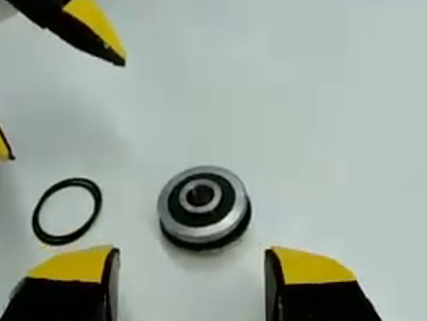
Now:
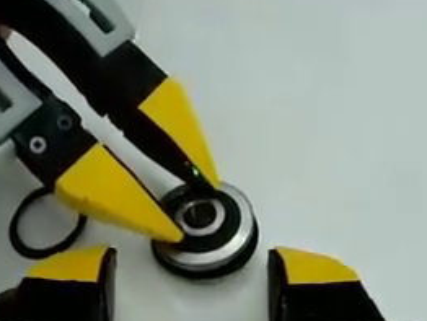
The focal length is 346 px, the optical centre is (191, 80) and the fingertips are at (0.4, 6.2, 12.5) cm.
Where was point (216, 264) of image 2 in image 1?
[215, 236]
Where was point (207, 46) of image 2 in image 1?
[201, 44]
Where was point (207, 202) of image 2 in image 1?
[206, 185]
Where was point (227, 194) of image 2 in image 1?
[223, 177]
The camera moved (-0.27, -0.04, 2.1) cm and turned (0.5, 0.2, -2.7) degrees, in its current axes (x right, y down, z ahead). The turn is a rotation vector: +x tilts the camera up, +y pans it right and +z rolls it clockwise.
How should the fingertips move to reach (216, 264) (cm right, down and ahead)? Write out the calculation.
Same point in image 1: (215, 236)
Lens distortion: too large to triangulate
Depth by eye ≈ 11.4 cm
Right of the camera ≈ 0.9 cm
Down from the camera ≈ 6.7 cm
From the fingertips = (right, down, depth) - fingertips = (0.9, 6.7, 11.4) - (0.4, 6.2, 12.5) = (0.5, 0.5, -1.1) cm
Between the fingers? yes
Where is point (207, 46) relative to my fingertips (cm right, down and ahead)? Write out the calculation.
Same point in image 1: (201, 44)
Lens distortion: small
Corrected for the turn = (201, 44) rotated by (-0.5, -0.2, 2.7) degrees = (201, 48)
Disparity in x = 201 - 207 = -6 px, too small to triangulate
Depth by eye ≈ 28.1 cm
Right of the camera = (x - centre x) * depth / focal length = (207 - 191) * 28.1 / 346 = 1.3 cm
Down from the camera = (y - centre y) * depth / focal length = (46 - 80) * 28.1 / 346 = -2.8 cm
From the fingertips = (right, down, depth) - fingertips = (1.3, -2.8, 28.1) - (0.4, 6.2, 12.5) = (0.9, -9.0, 15.6) cm
Between the fingers? no
